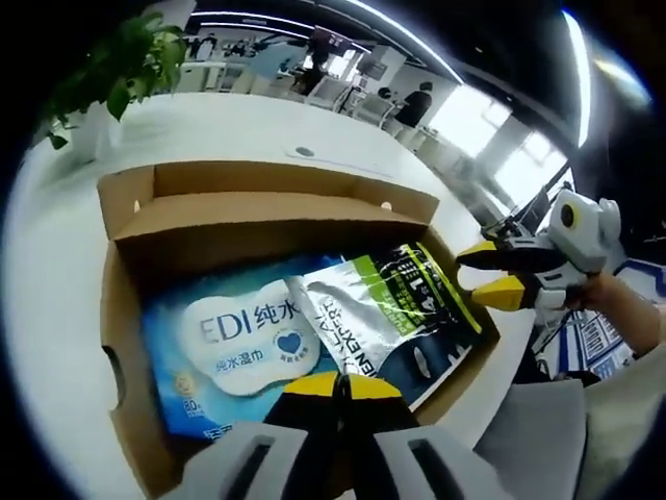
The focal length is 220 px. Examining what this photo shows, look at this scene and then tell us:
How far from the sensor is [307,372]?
135 mm

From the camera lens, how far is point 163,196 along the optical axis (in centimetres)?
17.8

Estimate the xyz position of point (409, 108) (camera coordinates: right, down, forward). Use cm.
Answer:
(96.5, -239.1, 246.4)

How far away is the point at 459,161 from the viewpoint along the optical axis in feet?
12.308

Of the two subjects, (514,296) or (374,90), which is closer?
(514,296)

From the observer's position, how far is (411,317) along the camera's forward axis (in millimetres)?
168

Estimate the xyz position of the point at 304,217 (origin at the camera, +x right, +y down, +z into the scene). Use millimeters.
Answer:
(-28, -39, 151)

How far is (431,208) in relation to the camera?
244 mm

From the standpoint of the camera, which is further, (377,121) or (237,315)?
(377,121)

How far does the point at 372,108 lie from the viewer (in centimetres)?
244.6

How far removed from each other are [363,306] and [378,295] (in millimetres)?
20

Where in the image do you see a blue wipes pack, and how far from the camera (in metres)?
(224,339), 0.124 metres

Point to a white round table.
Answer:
[62, 271]

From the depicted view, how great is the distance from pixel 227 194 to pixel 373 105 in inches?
124.59

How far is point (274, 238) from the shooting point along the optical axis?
14.6 centimetres

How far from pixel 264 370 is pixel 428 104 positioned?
3.646 m

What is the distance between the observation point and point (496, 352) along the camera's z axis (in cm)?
31.4

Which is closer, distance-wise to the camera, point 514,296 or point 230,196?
point 514,296

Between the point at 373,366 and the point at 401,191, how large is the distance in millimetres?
231
